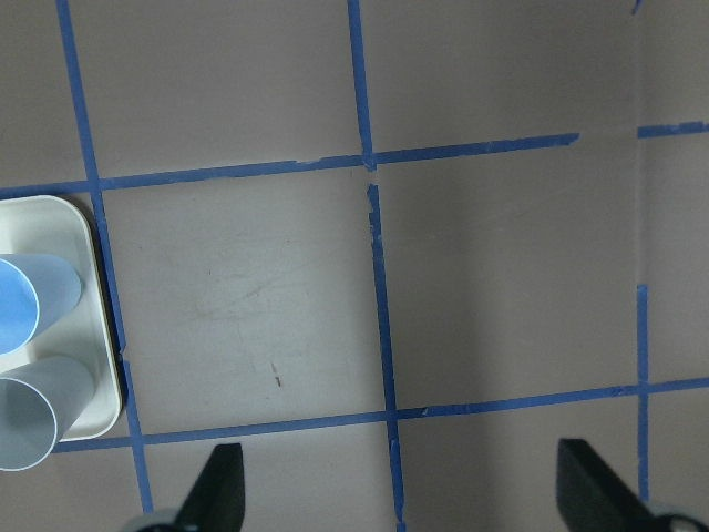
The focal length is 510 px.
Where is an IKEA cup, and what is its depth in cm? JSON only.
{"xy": [45, 394], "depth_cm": 39.2}
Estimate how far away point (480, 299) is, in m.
0.470
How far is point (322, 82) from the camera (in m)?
0.436
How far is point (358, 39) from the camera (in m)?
0.431
